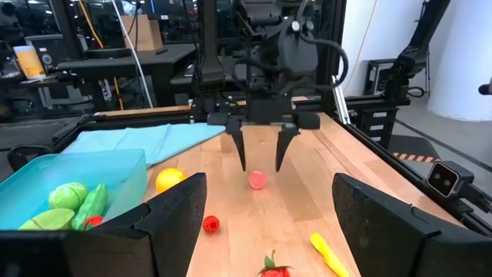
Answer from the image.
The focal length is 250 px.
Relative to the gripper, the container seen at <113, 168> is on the left.
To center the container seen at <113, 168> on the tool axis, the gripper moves 25.7 centimetres to the left and 14.4 centimetres down.
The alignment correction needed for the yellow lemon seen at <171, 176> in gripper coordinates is 13.7 centimetres to the left and 13.8 centimetres down.
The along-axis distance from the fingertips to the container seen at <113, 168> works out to 30.9 centimetres.
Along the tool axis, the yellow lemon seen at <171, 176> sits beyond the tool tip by 26.7 centimetres.
